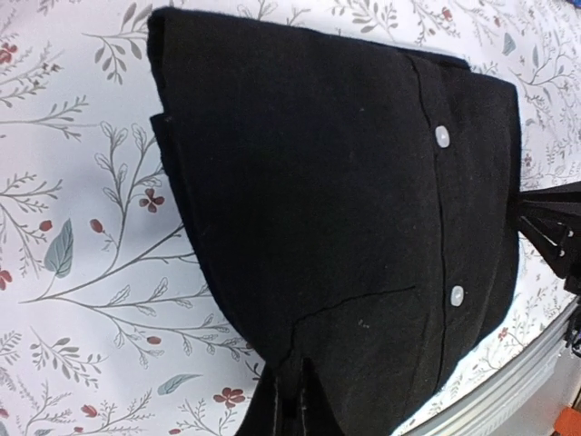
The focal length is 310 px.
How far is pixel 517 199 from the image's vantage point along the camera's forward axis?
210mm

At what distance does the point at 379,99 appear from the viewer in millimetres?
163

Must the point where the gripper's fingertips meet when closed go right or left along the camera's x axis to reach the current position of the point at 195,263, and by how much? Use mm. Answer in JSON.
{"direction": "left", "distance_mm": 49}

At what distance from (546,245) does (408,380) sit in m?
0.159

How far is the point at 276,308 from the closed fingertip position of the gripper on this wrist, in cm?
6.8

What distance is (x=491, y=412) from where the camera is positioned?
295 millimetres

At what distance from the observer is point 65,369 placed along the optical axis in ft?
0.460

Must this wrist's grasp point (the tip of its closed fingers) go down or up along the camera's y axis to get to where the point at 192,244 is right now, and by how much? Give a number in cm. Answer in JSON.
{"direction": "up", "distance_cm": 3.6}

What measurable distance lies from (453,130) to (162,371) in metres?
0.244

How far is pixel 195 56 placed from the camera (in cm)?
13.3

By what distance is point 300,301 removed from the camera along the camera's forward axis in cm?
16.4

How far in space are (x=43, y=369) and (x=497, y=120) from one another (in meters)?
0.369

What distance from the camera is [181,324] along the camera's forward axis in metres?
0.160

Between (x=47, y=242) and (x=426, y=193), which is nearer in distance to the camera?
(x=47, y=242)

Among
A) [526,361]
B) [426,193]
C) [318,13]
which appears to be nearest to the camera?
[318,13]

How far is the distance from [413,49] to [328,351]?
0.204 m

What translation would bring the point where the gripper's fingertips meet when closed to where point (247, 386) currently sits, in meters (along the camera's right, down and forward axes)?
(-0.026, 0.060, 0.084)

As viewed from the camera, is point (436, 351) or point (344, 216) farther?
point (436, 351)

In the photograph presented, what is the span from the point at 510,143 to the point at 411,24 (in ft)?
0.426

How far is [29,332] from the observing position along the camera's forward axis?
131 millimetres

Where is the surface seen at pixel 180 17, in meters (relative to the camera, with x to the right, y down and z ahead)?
(-0.055, -0.100, 0.130)

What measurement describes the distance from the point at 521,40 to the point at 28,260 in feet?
1.451

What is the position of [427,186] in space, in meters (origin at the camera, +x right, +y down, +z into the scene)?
(0.088, -0.017, 0.181)

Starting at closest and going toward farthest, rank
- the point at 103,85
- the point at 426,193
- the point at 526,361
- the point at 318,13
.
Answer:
the point at 103,85 → the point at 318,13 → the point at 426,193 → the point at 526,361

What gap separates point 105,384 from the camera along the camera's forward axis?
0.149 m

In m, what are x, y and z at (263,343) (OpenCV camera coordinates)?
(-0.013, 0.073, 0.163)
